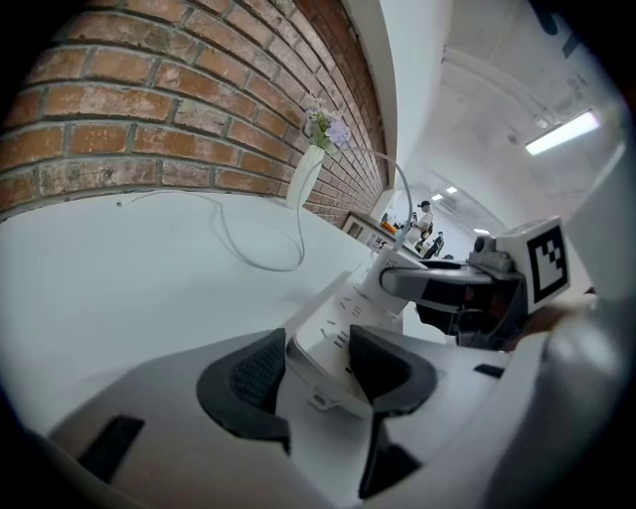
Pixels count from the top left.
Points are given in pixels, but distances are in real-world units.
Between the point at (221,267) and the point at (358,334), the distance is 15.4 cm.
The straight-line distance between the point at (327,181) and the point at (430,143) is 296.4 cm.
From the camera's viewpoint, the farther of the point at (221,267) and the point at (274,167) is the point at (274,167).
